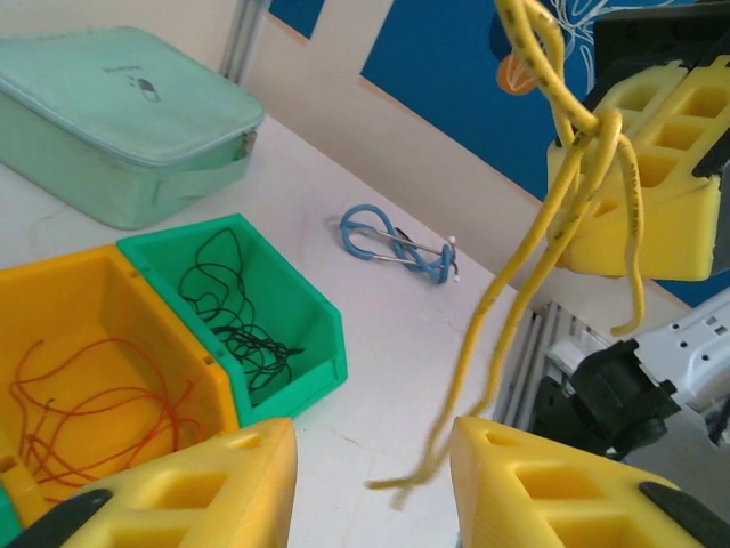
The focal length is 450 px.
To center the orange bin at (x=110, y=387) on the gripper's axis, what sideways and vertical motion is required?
Left by 193 mm and down by 147 mm

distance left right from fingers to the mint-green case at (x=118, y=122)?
Left by 243 mm

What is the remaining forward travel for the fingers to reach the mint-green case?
378 mm

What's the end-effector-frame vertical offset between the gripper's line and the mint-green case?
Up by 17 mm

